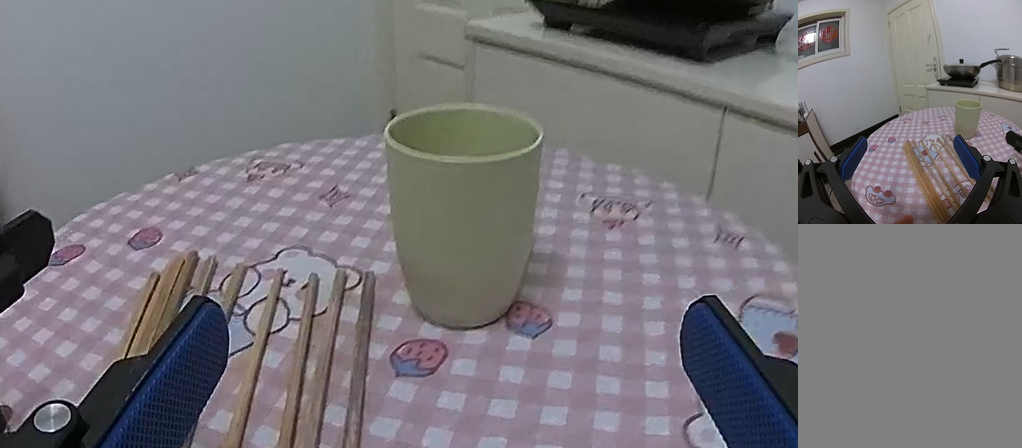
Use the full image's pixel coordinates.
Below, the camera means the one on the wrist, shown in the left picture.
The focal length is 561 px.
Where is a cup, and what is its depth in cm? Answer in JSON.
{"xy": [462, 212], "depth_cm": 25.3}
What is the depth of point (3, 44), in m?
1.131
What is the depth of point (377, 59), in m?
1.879
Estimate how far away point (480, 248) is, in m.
0.261
